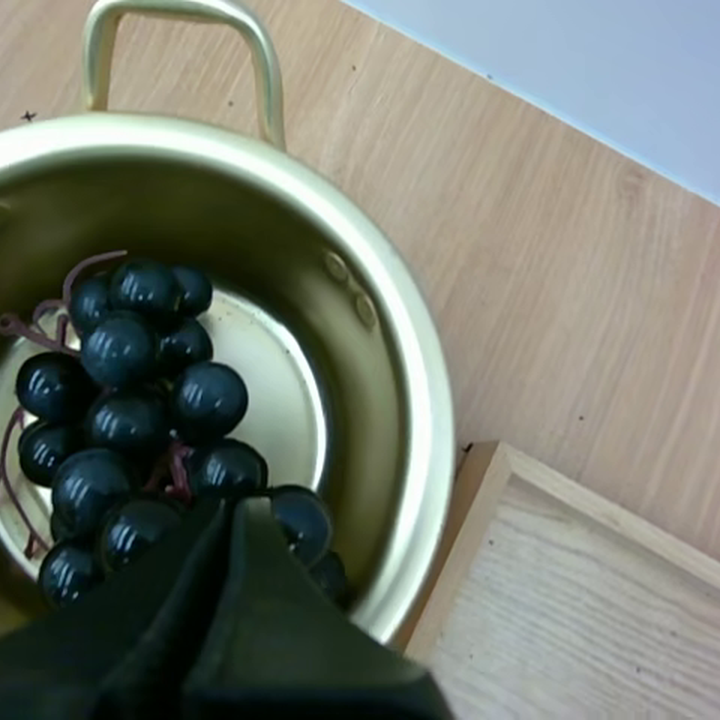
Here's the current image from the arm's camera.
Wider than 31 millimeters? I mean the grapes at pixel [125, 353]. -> No.
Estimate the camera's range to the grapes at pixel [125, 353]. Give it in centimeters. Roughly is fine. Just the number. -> 15
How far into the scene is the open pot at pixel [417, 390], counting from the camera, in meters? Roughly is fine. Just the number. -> 0.15
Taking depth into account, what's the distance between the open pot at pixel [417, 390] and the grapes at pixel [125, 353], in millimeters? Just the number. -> 77
